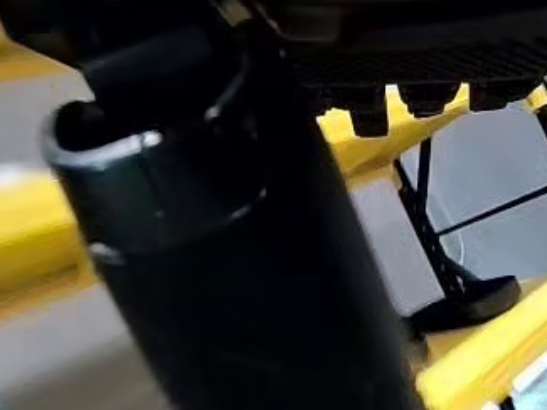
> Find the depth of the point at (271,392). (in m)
0.069 meters
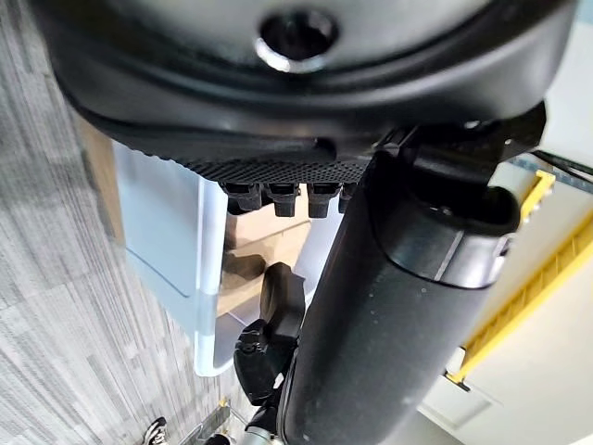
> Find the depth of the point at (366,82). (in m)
0.044 meters
